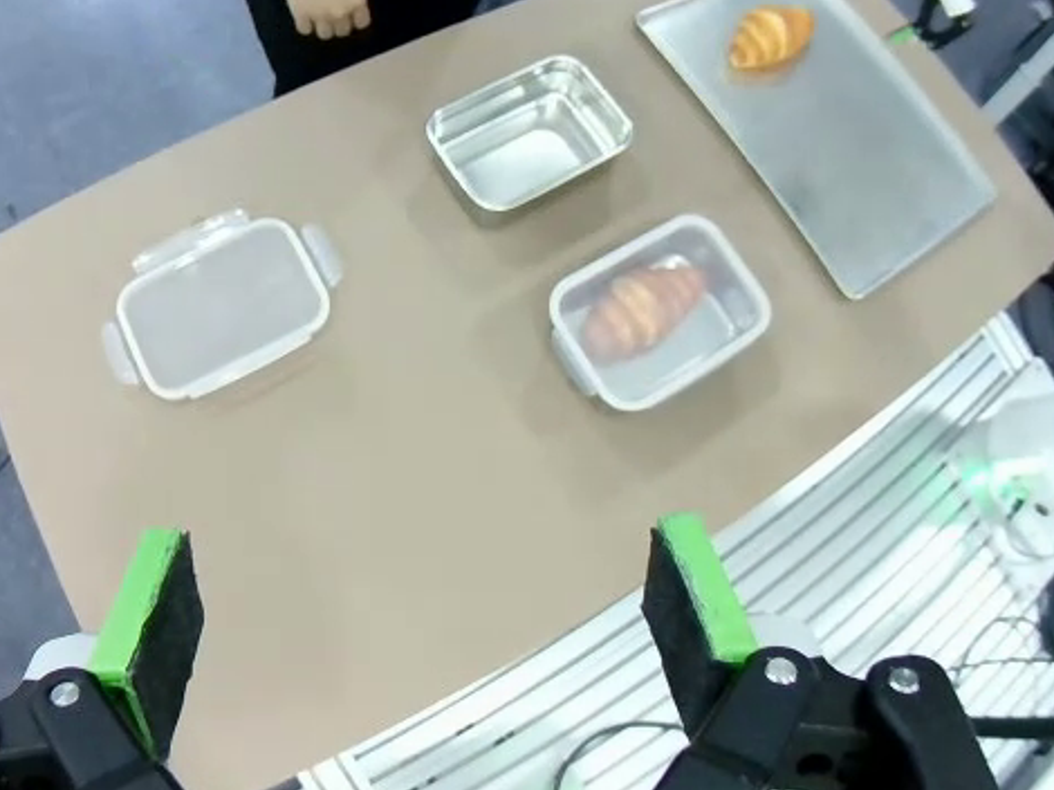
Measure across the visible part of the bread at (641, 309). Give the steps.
Actual span ≈ 7.1 cm
Edge pixels: (613, 281), (667, 335)
Apparent span = √((667 − 613)² + (335 − 281)²) = 76 px
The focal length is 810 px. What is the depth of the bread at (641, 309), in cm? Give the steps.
Distance = focal length × actual span / apparent span = 810 × 7.1 / 76 = 75.7 cm
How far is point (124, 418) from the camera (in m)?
0.709
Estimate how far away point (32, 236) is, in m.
0.771
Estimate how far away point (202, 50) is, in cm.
192.3
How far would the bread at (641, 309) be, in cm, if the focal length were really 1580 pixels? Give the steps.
Distance = focal length × actual span / apparent span = 1580 × 7.1 / 76 = 147.6 cm
